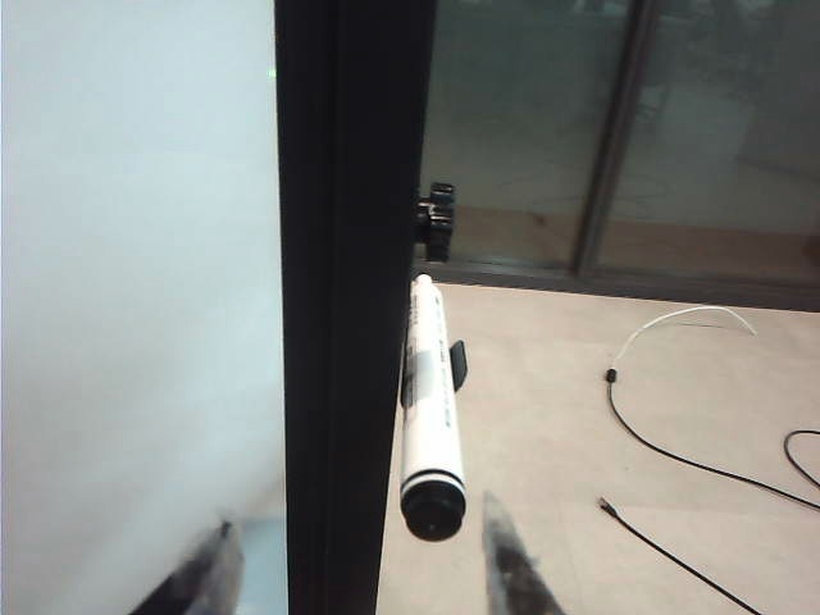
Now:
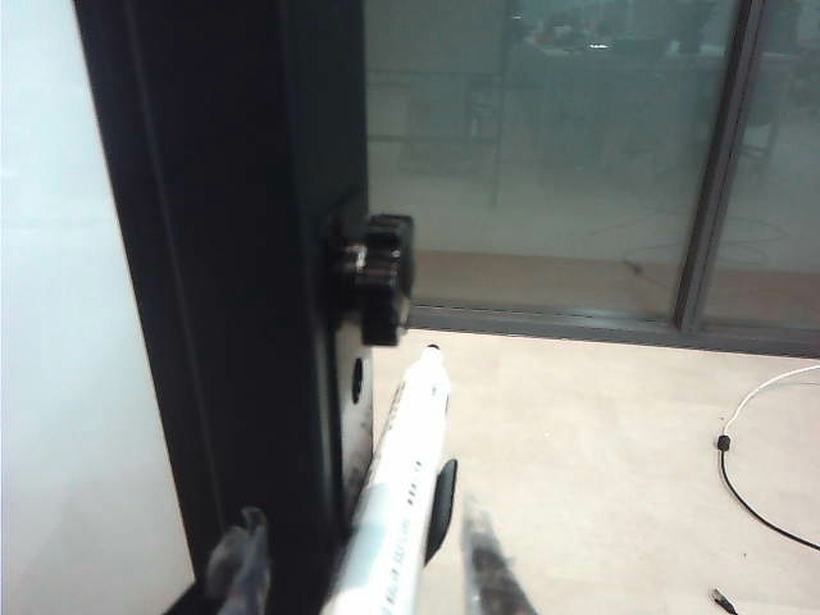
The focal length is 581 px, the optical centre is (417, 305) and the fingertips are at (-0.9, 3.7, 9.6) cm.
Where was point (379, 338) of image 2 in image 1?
[437, 258]
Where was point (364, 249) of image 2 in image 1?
[432, 205]
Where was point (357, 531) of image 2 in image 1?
[418, 372]
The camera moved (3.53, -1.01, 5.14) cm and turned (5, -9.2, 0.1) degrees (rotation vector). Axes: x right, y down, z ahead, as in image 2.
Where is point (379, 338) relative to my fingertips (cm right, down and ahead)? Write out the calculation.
In image 1: (437, 258)
Lens distortion: small
With the camera's turn undone = (437, 258) rotated by (-5, 9.2, -0.1) degrees = (532, 308)
Shift in x = 532 - 379 = 153 px
Pixels from centre = 532 - 417 = 115 px
Depth = (focal length × move right - pixels from centre × move ahead) / shift = (581 × 3.53 - 115 × 5.14) / 153 = (2050.93 - 591.1) / 153 = 1459.83 / 153 = 9.5 cm
Right of the camera = (x - centre x) × depth / focal length = (379 - 417) × 9.5 / 581 = -0.6 cm
Down from the camera = (y - centre y) × depth / focal length = (338 - 305) × 9.5 / 581 = 0.5 cm
From the fingertips = (right, down, depth) - fingertips = (-0.6, 0.5, 9.5) - (-0.9, 3.7, 9.6) = (0.3, -3.2, -0.1) cm
Would the fingertips close on that exact spot? no
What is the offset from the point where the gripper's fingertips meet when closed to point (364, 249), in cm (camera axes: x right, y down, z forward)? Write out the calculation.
In image 1: (432, 205)
Lens distortion: small
With the camera's turn undone = (432, 205) rotated by (-5, 9.2, -0.1) degrees = (526, 255)
Shift in x = 526 - 364 = 162 px
Pixels from centre = 526 - 417 = 109 px
Depth = (focal length × move right - pixels from centre × move ahead) / shift = (581 × 3.53 - 109 × 5.14) / 162 = (2050.93 - 560.26) / 162 = 1490.67 / 162 = 9.2 cm
Right of the camera = (x - centre x) × depth / focal length = (364 - 417) × 9.2 / 581 = -0.8 cm
Down from the camera = (y - centre y) × depth / focal length = (249 - 305) × 9.2 / 581 = -0.9 cm
From the fingertips = (right, down, depth) - fingertips = (-0.8, -0.9, 9.2) - (-0.9, 3.7, 9.6) = (0.1, -4.6, -0.4) cm
Would the fingertips close on that exact spot? no
